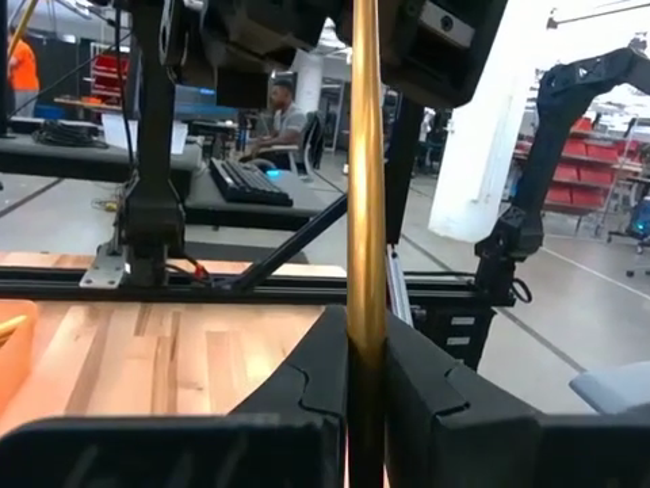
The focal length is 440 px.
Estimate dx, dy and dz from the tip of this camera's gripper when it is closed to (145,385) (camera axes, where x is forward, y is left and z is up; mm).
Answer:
(339, 195, -127)

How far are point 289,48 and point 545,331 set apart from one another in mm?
3076

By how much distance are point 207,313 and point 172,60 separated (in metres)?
0.40

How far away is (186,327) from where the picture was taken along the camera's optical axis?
0.57 meters

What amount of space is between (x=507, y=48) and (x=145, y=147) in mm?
4094

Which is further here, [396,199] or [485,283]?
[485,283]

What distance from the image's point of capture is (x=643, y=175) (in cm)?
445.9

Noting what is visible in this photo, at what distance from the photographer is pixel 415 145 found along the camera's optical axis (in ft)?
2.20

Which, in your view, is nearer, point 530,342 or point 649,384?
point 649,384

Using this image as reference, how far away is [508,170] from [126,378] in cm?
440.5

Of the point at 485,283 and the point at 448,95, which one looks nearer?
the point at 448,95

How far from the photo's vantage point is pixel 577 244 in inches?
196.95

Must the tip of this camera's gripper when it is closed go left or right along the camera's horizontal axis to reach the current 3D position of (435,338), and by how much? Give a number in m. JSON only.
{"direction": "right", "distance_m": 0.188}

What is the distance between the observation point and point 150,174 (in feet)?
1.85

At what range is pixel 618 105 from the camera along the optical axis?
15.371ft

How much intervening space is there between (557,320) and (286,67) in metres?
3.31

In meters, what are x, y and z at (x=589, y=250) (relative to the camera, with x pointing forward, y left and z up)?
(4.901, -2.949, -0.068)

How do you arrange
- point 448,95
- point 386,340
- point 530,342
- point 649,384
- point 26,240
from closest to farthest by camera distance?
1. point 386,340
2. point 448,95
3. point 649,384
4. point 530,342
5. point 26,240

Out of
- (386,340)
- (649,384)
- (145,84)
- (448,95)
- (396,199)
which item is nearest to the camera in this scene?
(386,340)

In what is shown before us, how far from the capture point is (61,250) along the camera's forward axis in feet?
9.55

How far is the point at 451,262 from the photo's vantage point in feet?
12.04

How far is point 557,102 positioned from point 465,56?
0.60m

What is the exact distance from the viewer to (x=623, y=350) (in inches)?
108.71

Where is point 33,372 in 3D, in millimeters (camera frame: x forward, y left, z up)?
(440, 300, -131)

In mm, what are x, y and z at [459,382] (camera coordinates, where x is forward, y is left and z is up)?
(67, -21, -21)

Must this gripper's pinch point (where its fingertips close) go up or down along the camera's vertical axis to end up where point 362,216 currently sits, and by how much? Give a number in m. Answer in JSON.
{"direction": "up", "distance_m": 0.026}

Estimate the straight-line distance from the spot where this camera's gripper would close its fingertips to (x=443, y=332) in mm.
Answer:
718
